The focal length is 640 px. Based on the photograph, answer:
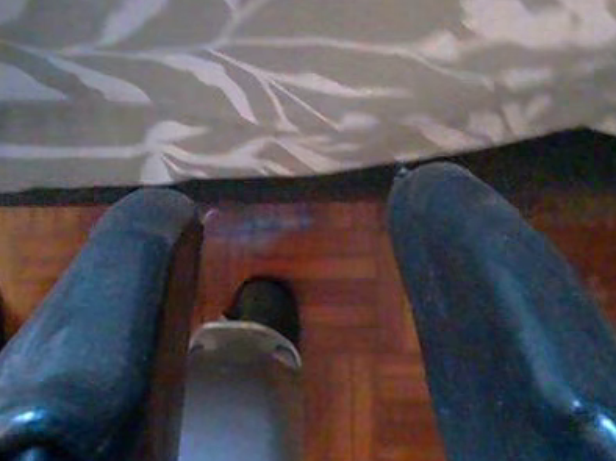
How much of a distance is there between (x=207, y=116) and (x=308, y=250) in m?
0.443

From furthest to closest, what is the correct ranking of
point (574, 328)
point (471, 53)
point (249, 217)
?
point (249, 217)
point (471, 53)
point (574, 328)

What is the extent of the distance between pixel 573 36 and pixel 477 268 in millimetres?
167

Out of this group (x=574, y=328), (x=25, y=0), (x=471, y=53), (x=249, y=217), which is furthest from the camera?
(x=249, y=217)

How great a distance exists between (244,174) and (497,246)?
0.657 ft

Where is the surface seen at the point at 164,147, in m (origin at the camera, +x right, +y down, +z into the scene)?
(-0.055, -0.032, 0.242)

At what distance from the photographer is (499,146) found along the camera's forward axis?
0.944 feet

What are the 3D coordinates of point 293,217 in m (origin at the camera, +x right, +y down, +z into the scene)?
(-0.016, -0.012, 0.660)

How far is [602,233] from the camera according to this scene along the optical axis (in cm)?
65.7

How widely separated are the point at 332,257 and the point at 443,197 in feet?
1.911

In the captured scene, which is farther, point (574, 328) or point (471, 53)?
point (471, 53)

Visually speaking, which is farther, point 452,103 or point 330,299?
point 330,299

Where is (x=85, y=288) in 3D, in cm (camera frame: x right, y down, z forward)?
(-2.4, 0.6, 6.5)

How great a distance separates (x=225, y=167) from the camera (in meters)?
0.257

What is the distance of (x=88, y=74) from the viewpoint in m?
0.207

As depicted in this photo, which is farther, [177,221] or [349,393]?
[349,393]

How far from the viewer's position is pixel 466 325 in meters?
0.070

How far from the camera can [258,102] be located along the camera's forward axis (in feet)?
0.742

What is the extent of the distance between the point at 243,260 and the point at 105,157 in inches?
17.02

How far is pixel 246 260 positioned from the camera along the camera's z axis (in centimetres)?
66.8

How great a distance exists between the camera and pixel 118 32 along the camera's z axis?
19.0 cm

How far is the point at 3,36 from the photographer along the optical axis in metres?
0.180
